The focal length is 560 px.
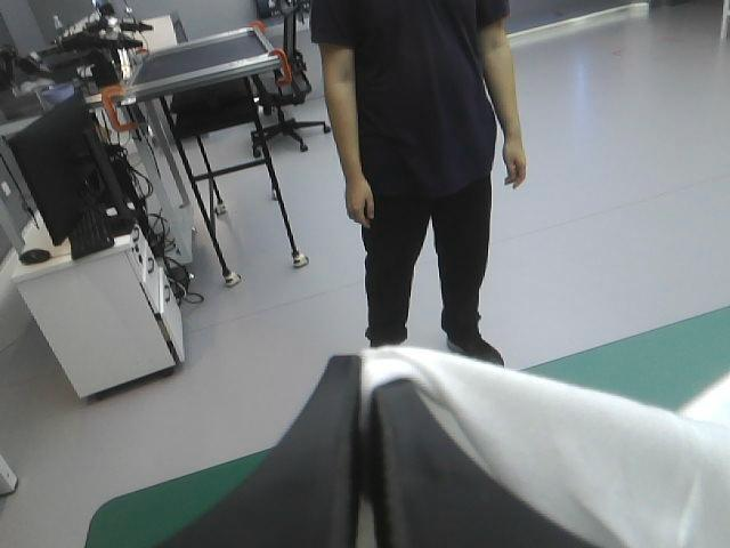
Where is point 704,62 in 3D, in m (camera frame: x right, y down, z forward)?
(2.608, -1.396, 4.323)

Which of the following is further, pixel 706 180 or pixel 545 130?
pixel 545 130

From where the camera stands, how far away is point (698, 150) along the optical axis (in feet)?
10.182

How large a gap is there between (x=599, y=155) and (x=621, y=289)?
52.14 inches

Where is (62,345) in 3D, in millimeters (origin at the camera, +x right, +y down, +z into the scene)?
(-1096, 366, 2095)

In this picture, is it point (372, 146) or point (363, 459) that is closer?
point (363, 459)

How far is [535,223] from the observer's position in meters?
2.750

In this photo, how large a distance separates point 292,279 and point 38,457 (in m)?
1.243

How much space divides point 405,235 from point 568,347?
0.777 m

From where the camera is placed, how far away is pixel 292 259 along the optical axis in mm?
2928

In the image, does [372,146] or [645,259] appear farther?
[645,259]

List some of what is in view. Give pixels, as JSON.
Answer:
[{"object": "T-shirt", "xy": [569, 458]}]

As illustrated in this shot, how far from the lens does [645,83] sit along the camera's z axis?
4.172m

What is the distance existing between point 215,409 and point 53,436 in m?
0.627

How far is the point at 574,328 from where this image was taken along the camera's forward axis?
6.745 ft

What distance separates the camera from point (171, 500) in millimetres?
770

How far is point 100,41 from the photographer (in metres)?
2.376

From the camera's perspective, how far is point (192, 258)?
121.76 inches
